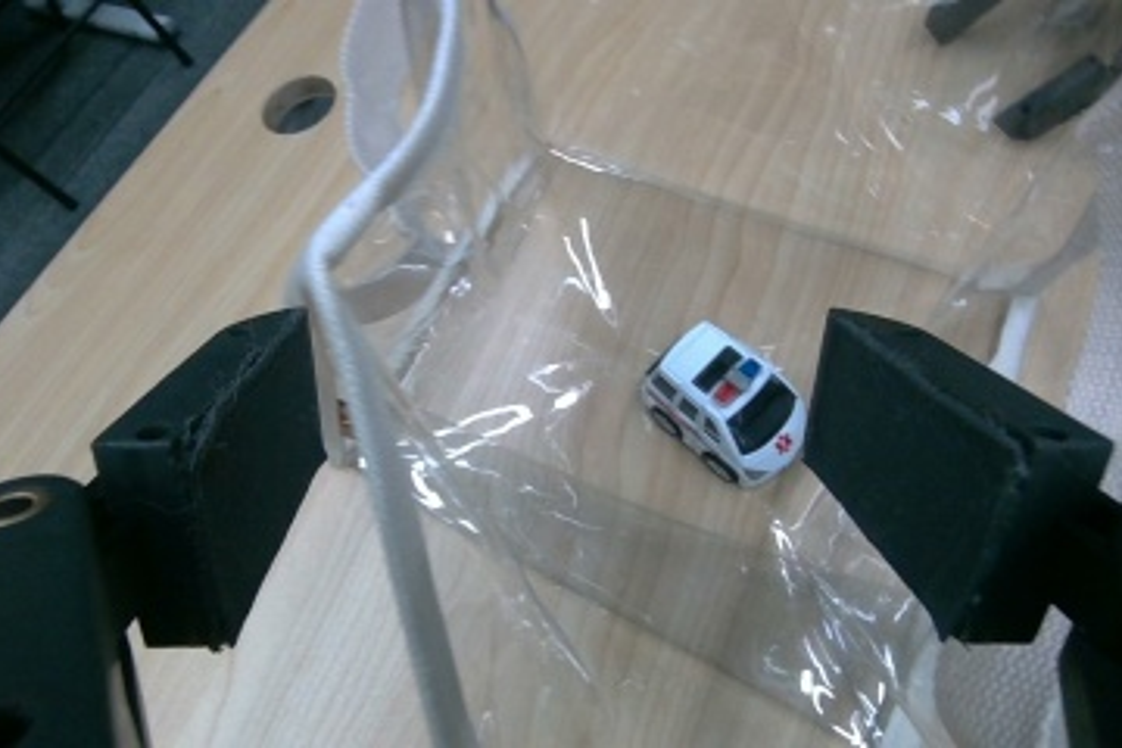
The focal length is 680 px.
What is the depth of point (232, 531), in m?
0.077
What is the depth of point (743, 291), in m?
0.310
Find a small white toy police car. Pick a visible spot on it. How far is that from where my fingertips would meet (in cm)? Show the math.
Where the fingertips would meet: at (554, 344), depth ≈ 10.8 cm
Small white toy police car: at (724, 400), depth ≈ 24.7 cm
Ahead = object depth − fingertip depth = 24.7 − 10.8 = 13.9 cm
Right of the fingertips ≈ 6.8 cm
Down from the fingertips ≈ 1.4 cm
Straight-line distance = √(ahead² + right² + down²) = √(13.9² + 6.8² + 1.4²) = 15.5 cm
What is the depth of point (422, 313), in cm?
33.4
